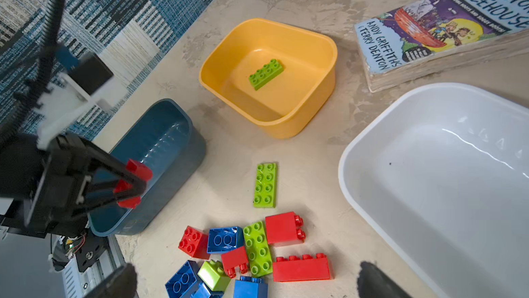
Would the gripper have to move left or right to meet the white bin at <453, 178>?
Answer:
right
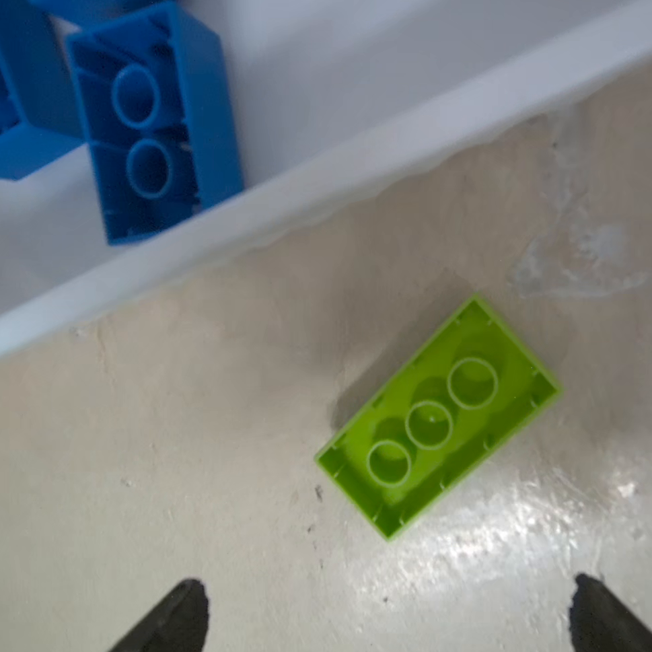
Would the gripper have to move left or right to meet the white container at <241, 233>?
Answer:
left
